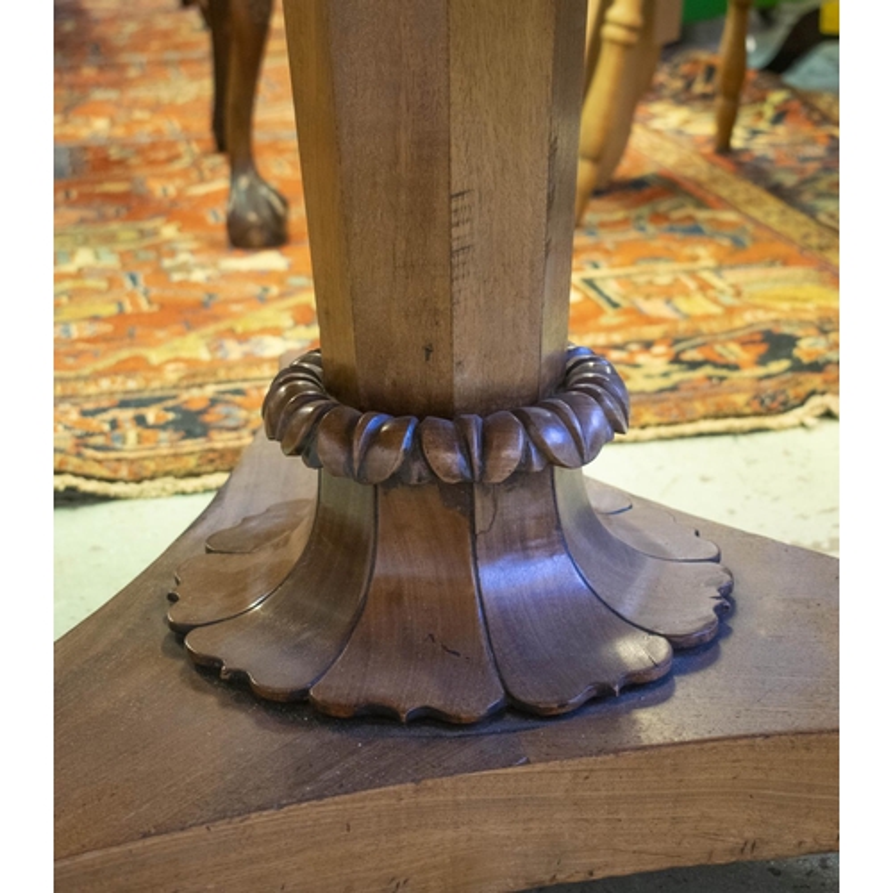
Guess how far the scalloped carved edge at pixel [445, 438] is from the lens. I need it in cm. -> 123.7 centimeters
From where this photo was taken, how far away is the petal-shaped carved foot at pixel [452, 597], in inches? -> 50.7 inches
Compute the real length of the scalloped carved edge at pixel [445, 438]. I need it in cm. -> 21.9 centimeters
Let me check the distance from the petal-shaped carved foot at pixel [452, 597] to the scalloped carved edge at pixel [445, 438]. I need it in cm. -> 11.2 centimeters
